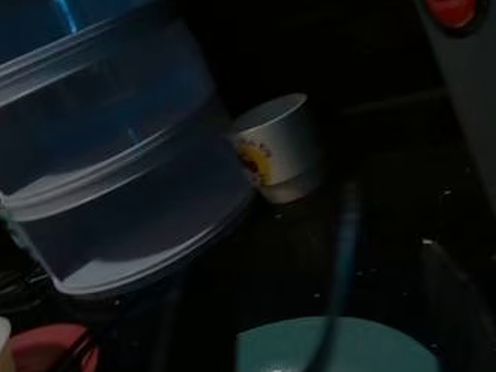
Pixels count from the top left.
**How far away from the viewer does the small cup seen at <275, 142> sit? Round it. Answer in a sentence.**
Seen from the camera, the small cup seen at <275, 142> lies at a depth of 53 cm.

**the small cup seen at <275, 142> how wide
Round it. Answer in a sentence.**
The small cup seen at <275, 142> is approximately 7 cm in width.

